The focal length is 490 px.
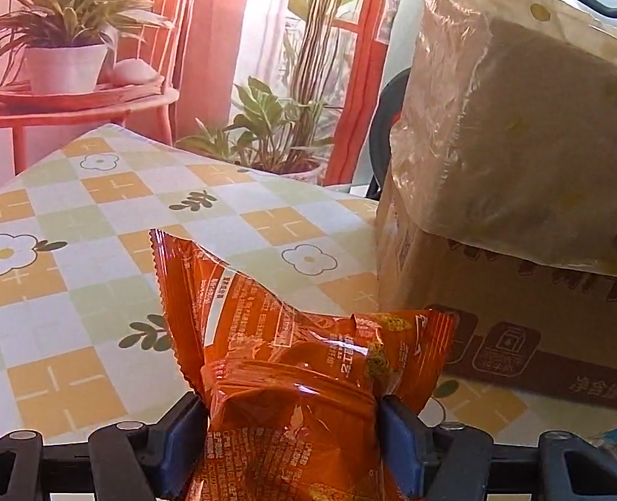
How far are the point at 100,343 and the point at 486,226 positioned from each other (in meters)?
0.228

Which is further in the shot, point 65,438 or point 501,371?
point 501,371

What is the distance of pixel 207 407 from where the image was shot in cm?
12.8

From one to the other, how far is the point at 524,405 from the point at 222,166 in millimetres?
368

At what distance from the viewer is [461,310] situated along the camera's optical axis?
27.6 cm

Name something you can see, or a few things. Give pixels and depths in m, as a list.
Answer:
- crinkly orange chip bag (299, 402): 0.126 m
- box (593, 213): 0.230 m

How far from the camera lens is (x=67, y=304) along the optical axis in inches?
11.44

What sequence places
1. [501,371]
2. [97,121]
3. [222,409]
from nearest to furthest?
[222,409] < [501,371] < [97,121]

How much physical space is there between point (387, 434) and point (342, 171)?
3.689 ft

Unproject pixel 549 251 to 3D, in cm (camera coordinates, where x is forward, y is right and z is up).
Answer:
(24.5, 13.1, 0.1)

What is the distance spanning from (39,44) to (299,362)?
0.748 m

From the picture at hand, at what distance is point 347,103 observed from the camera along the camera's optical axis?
110.2 cm

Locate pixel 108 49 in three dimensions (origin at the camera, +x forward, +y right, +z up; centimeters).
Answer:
(71.7, -32.4, 33.9)

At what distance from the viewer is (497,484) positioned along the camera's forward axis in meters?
0.090

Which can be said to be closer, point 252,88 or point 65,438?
point 65,438

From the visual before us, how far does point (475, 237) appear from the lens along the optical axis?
0.820ft

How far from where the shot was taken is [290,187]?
1.627ft

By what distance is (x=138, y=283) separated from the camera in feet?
1.058
